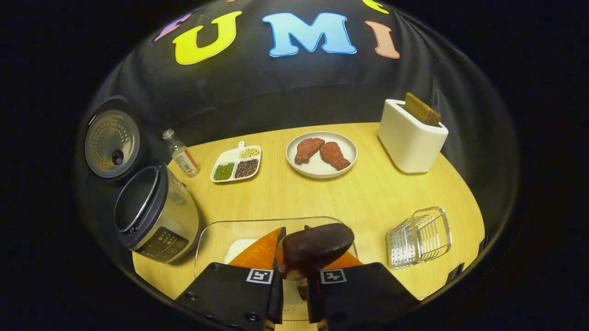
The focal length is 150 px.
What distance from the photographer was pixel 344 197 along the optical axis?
30.7cm

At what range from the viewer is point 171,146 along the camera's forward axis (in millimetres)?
333

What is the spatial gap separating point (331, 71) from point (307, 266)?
648 mm

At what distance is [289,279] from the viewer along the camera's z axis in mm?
70

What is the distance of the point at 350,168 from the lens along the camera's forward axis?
0.37 metres

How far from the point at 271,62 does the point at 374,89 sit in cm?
46.9

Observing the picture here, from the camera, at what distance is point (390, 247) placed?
0.591 ft

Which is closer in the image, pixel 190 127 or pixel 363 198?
pixel 363 198

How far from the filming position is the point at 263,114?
0.56 metres

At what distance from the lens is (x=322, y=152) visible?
0.41 meters

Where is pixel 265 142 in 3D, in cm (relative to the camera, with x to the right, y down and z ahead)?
(-10.9, -10.9, 52.0)

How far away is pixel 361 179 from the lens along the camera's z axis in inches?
13.24

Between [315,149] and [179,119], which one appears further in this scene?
[179,119]

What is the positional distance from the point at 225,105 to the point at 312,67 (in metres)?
0.39

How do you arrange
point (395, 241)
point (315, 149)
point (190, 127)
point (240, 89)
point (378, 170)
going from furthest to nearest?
point (190, 127) > point (240, 89) > point (315, 149) > point (378, 170) > point (395, 241)

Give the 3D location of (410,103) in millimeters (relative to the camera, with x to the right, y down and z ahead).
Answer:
(298, -194, 256)

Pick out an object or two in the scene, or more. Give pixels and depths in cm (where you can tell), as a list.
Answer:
- round wooden worktop (368,197): 29.3 cm
- clear glass rice dish (221,239)
- wire chopstick holder (421,236)
- small glass bottle (181,154)
- wooden spoon (315,248)
- open grey-and-black rice cooker (156,216)

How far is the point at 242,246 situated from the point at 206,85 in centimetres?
64.1
